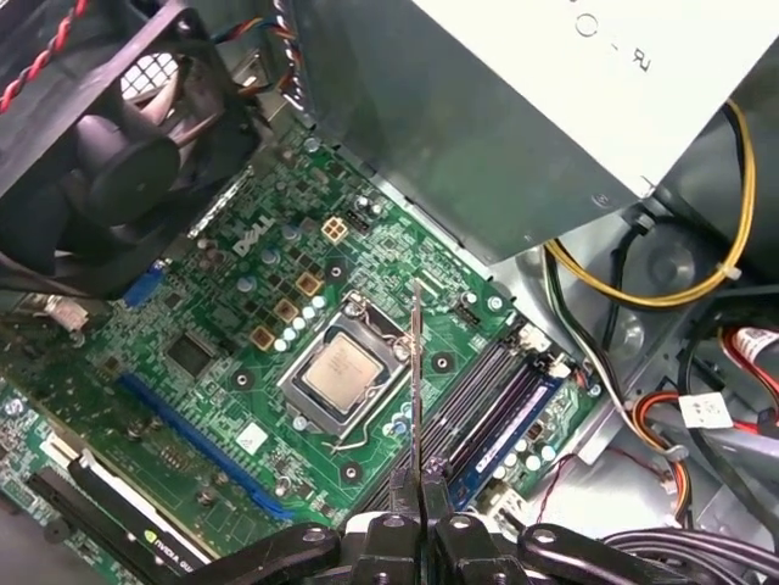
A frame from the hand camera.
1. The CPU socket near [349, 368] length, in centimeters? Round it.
7 centimeters.
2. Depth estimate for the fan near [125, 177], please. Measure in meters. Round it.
0.15 meters.
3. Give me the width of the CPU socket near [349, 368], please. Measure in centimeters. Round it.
5 centimeters.
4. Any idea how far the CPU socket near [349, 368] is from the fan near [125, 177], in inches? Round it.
5 inches.
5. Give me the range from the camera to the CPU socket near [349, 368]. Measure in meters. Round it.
0.25 meters.
